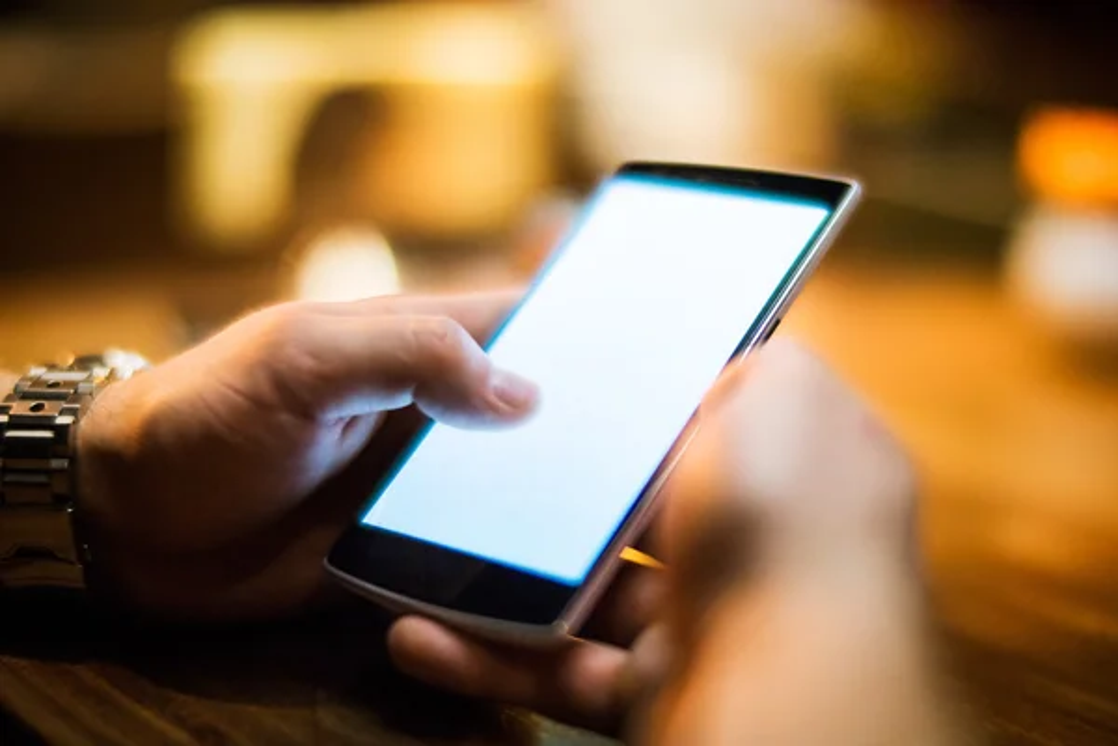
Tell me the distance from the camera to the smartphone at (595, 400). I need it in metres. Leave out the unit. 0.447
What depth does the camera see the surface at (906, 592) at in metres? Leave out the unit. 0.378
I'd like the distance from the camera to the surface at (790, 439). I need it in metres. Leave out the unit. 0.389
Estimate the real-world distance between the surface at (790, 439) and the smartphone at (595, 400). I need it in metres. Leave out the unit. 0.070
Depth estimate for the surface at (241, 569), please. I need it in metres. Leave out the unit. 0.441
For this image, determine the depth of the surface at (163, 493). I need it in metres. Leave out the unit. 0.427
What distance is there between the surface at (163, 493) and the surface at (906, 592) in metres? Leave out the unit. 0.164
